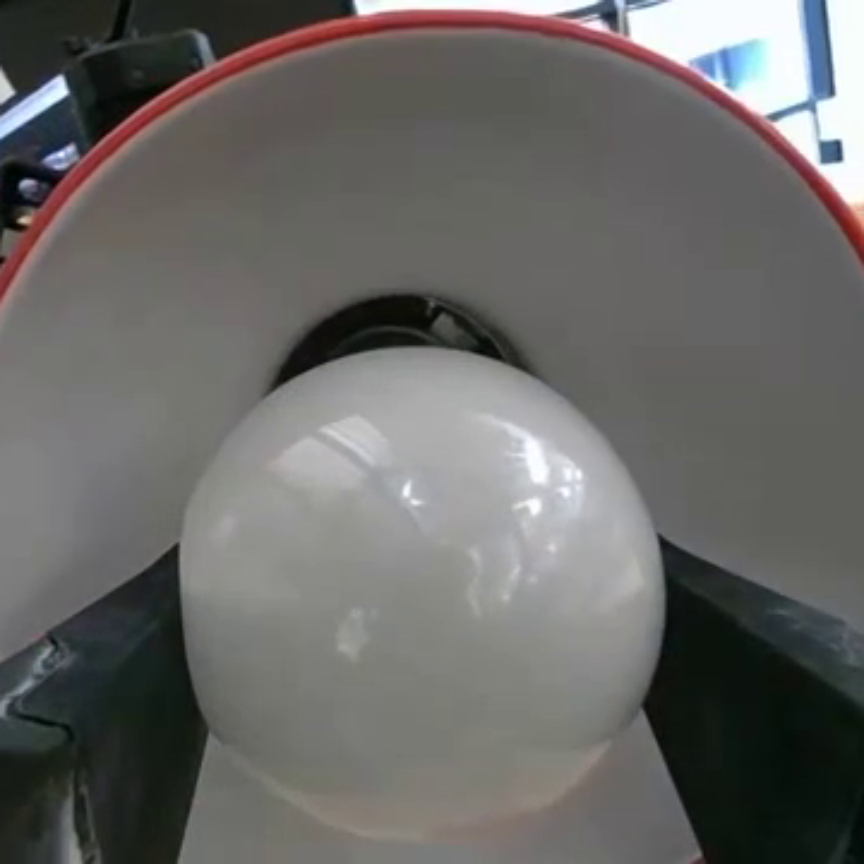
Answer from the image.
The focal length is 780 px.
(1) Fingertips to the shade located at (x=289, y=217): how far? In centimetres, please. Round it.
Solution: Approximately 5 cm.
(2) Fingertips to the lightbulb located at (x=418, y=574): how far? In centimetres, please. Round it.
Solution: Approximately 3 cm.
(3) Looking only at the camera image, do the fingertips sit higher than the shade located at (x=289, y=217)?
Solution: No.
